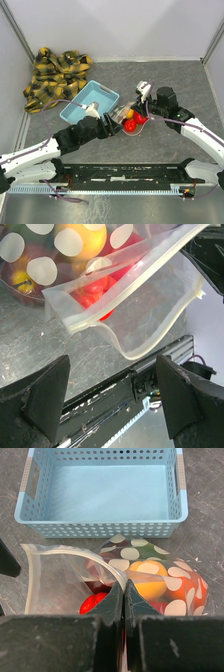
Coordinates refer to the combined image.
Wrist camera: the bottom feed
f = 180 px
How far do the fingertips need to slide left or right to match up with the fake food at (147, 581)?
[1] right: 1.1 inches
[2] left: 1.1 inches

1

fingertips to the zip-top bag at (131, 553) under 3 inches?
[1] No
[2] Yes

1

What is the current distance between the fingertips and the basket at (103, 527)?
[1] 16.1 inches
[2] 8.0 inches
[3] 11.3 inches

2

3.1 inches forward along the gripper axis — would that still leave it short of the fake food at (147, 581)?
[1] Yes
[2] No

2

